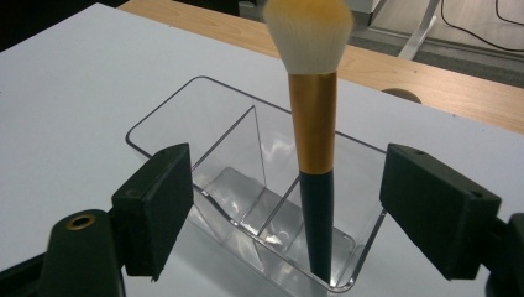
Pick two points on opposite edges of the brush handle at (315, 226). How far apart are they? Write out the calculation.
Actual span ≈ 1.3 cm
Edge pixels: (305, 226), (331, 226)
Span in the image = 331 - 305 = 26 px
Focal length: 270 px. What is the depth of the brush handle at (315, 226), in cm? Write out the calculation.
Depth = focal length × actual span / span in the image = 270 × 1.3 / 26 = 13.5 cm
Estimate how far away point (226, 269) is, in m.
0.193
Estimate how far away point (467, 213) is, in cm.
6.2
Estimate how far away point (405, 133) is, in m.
0.252
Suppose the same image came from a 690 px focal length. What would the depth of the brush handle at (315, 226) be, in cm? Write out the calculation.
Depth = focal length × actual span / span in the image = 690 × 1.3 / 26 = 34.5 cm
